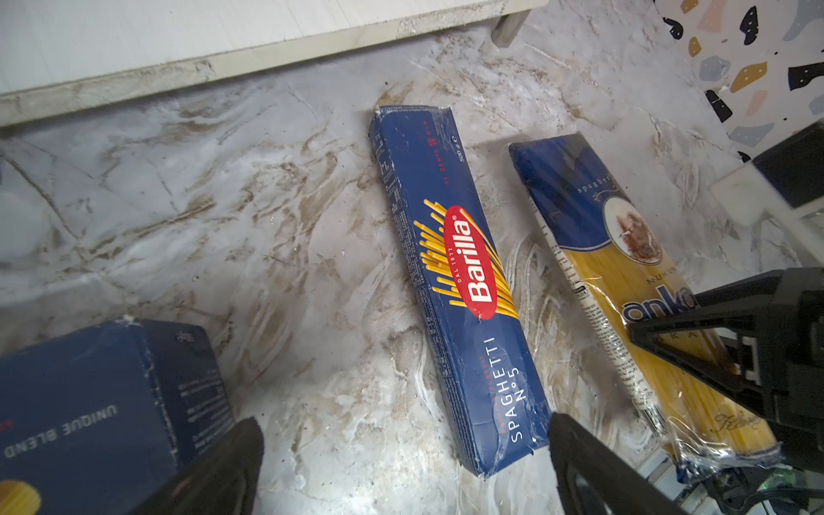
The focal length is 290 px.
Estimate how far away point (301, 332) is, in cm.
21.0
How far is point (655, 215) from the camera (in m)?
0.345
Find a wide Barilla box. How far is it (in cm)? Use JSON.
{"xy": [490, 383], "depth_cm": 20.1}
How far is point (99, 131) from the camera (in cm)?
20.2
